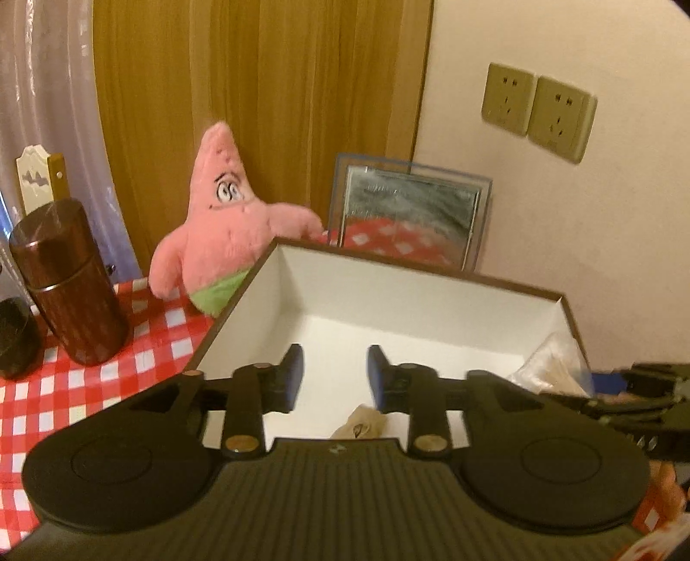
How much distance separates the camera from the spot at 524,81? about 307 millimeters
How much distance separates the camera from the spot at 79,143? about 863 millimeters
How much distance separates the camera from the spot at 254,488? about 45 millimeters
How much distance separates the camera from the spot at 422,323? about 378 millimeters
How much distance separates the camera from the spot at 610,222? about 264 millimeters
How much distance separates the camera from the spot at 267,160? about 450 millimeters
